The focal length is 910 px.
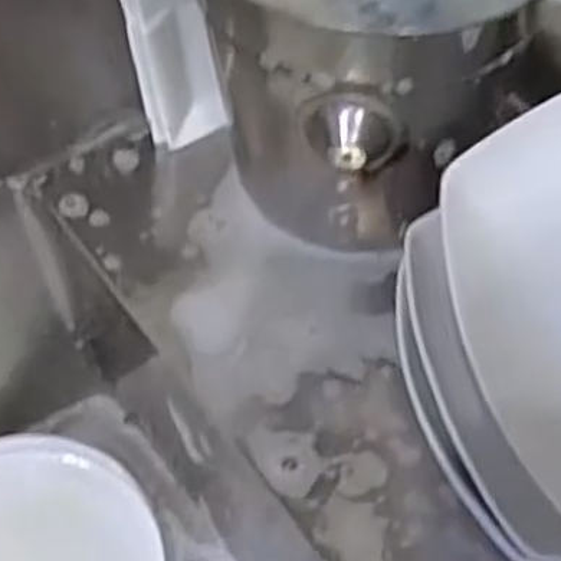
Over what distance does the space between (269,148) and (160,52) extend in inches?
3.90

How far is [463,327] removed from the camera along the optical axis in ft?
1.35

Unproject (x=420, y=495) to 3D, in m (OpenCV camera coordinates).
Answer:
(0.077, 0.118, 0.491)

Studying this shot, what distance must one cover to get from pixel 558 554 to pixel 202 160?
418 mm

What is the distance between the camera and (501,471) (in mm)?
405

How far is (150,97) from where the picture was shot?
2.016ft

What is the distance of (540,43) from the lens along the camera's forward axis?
2.077ft

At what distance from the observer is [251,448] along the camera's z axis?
51.4 cm

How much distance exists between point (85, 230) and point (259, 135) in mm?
139

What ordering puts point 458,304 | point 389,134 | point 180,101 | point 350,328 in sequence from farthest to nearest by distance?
point 180,101, point 350,328, point 389,134, point 458,304

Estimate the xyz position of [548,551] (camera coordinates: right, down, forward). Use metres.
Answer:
(0.120, 0.121, 0.394)

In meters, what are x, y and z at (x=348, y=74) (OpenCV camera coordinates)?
(0.038, -0.112, 0.498)

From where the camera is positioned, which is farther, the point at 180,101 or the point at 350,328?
the point at 180,101

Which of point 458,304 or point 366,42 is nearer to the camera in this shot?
point 458,304

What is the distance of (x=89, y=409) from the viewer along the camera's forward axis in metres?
0.83

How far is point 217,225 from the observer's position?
61.3 centimetres

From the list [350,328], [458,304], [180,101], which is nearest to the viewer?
[458,304]

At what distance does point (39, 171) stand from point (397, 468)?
319 mm

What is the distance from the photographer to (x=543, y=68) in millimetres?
639

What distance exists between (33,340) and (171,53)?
282 millimetres

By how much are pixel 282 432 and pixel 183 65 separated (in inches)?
10.20

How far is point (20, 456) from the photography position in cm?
75.3
